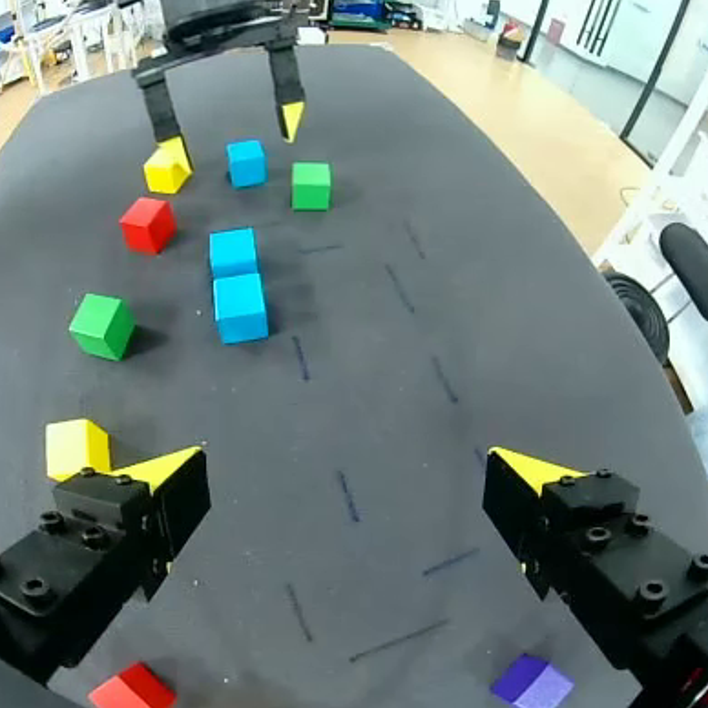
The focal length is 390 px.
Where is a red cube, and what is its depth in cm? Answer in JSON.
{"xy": [148, 223], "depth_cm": 24.6}
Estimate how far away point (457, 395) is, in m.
0.24
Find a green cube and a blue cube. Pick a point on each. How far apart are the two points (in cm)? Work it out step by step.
Green cube: at (103, 322), depth ≈ 19.8 cm
Blue cube: at (241, 312), depth ≈ 21.6 cm
Offset across the image ≈ 8.8 cm
Depth offset = 21.6 - 19.8 = 1.8 cm
Total distance = sqrt(offset across the image^2 + depth offset^2) = sqrt(8.8^2 + 1.8^2) = 9.0 cm
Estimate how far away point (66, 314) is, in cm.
22.7
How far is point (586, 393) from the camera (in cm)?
24.9
